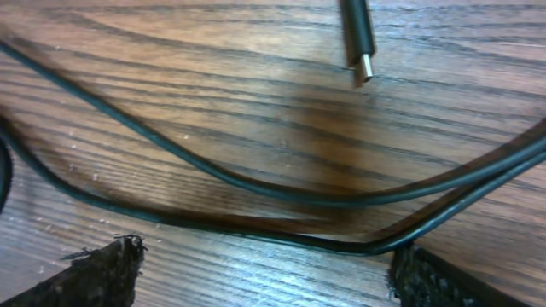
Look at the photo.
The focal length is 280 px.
To face the small connector near 359,31 head-on, the hand should translate 2.8 cm to the right and 7.0 cm up.
Looking down the gripper's axis, the fingertips are behind the small connector near 359,31 by 2.4 cm.
